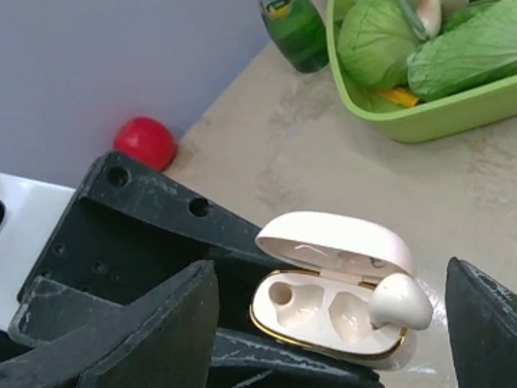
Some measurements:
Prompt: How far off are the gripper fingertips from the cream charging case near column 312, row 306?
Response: Approximately 3 cm

